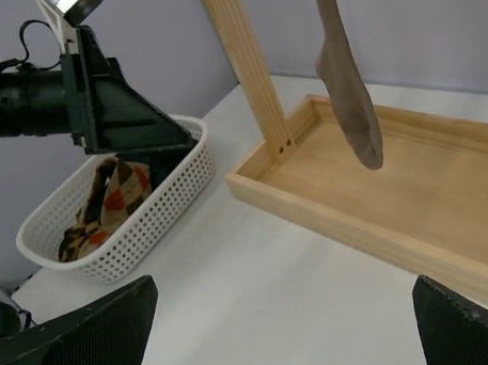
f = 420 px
Q1. How far in the gripper's pointing direction does the brown sock at (x=334, y=67) lie beyond the fingertips (inches)? Format: JSON
A1. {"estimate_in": 12.8}

Q2. Side of the brown sock at (x=334, y=67) with respect to the end effector: left or right? Format: JSON
A2. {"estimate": "right"}

